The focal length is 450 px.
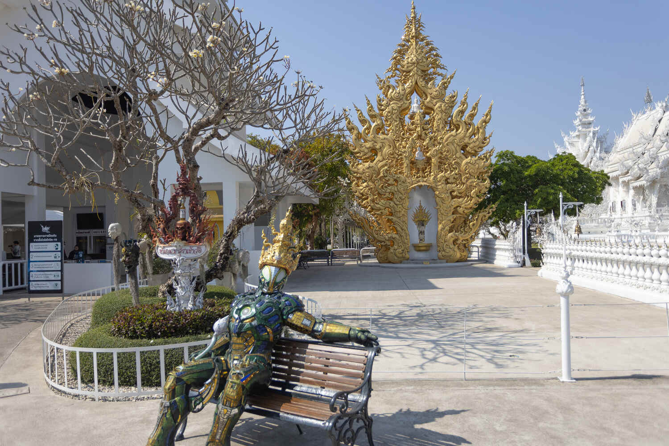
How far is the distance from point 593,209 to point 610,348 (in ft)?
138

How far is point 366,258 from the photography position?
30484 mm

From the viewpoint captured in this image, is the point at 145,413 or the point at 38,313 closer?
the point at 145,413

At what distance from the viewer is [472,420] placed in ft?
13.5

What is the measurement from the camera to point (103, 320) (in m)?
7.81

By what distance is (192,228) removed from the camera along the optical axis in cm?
679

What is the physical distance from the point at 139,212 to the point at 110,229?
1.09m

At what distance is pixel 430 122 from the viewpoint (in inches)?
893

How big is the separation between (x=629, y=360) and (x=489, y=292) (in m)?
6.88

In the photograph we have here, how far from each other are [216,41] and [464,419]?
5.89 meters

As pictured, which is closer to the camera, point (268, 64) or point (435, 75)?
point (268, 64)

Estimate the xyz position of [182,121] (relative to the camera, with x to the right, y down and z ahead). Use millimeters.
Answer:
(-4366, -2904, 13000)

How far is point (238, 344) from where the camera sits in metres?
3.64

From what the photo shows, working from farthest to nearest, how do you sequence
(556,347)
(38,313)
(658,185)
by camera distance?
(658,185) → (38,313) → (556,347)

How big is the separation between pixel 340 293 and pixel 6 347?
314 inches

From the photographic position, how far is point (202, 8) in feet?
26.7

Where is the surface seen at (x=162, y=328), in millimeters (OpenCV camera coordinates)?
(-2169, 1330, 5703)

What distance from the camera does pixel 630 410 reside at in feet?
13.9

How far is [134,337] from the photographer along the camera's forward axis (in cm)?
564

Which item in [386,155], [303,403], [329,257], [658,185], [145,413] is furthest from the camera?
[658,185]

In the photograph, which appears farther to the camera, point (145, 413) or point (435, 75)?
point (435, 75)

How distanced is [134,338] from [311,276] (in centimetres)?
1286

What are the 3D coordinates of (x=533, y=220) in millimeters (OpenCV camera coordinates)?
(12545, -127, 28547)
